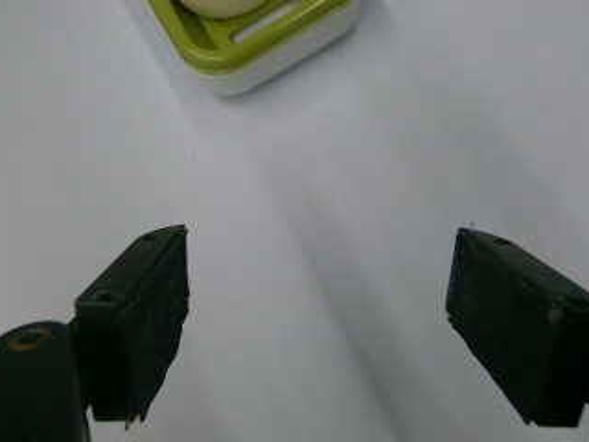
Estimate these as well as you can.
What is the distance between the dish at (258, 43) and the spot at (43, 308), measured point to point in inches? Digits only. 6.5
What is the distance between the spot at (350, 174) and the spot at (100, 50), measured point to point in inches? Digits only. 6.3
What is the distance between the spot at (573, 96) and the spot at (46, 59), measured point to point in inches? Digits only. 11.0
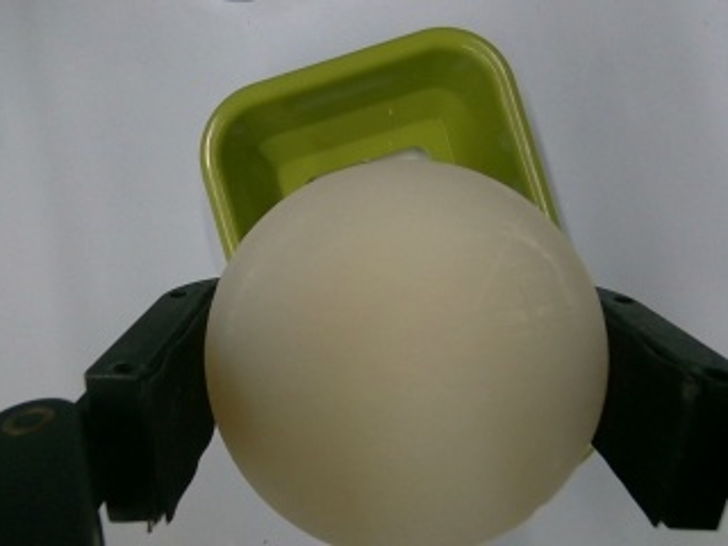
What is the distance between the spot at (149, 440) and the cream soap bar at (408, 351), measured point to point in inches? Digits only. 1.5
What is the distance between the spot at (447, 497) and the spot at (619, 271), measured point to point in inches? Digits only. 5.0
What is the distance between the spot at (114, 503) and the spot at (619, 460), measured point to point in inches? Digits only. 3.0
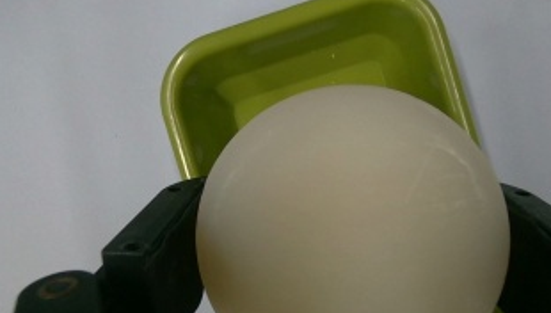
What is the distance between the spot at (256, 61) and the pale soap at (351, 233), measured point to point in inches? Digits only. 3.3
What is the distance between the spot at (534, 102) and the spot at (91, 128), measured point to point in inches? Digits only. 7.2
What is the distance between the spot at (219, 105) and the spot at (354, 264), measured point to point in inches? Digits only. 3.6
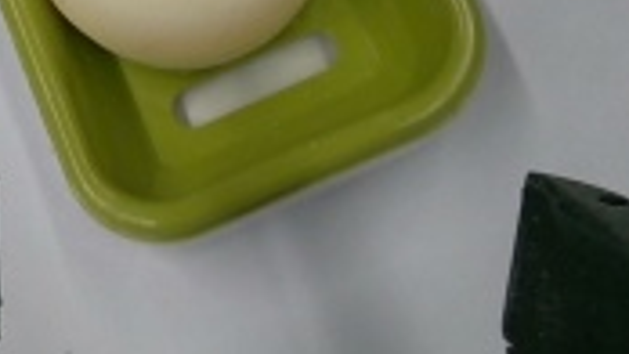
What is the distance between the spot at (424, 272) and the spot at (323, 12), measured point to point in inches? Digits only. 2.7
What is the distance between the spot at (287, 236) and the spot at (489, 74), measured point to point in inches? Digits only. 2.5
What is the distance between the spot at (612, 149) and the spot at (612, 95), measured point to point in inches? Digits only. 0.5
